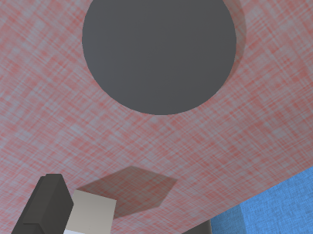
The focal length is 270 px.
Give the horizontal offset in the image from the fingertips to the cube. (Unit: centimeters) 9.0 cm to the left
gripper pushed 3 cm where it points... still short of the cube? yep
